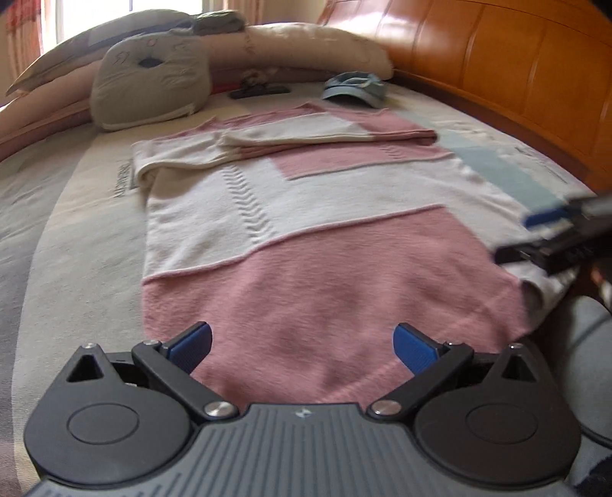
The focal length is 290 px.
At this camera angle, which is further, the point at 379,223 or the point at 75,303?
the point at 379,223

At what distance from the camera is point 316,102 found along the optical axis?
0.602 meters

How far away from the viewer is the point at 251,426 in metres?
0.055

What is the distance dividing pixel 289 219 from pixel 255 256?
0.171ft

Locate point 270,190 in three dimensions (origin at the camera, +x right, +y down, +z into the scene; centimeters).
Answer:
(-3.4, -6.9, 28.6)

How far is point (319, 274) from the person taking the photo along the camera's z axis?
0.665ft

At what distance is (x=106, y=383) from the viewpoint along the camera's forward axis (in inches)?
2.39

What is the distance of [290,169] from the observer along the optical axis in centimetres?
32.4

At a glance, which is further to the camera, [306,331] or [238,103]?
[238,103]

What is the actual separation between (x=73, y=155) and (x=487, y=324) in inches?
26.91

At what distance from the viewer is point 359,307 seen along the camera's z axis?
0.186m

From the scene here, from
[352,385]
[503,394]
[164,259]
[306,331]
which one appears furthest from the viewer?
[164,259]

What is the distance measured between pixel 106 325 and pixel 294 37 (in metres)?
0.961

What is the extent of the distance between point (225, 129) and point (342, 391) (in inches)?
16.49

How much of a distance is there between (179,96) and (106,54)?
30.5cm

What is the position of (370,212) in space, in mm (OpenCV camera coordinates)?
(64, -43, 264)

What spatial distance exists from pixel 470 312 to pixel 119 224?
0.326 m

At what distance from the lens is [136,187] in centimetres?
30.0

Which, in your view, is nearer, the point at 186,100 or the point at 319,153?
the point at 319,153

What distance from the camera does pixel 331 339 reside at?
0.169 meters

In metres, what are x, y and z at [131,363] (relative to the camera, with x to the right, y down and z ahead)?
(-0.061, 0.038, 0.084)

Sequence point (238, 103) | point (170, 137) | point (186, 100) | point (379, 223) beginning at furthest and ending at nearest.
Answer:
point (238, 103) > point (186, 100) > point (170, 137) > point (379, 223)

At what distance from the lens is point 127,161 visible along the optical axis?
0.356m
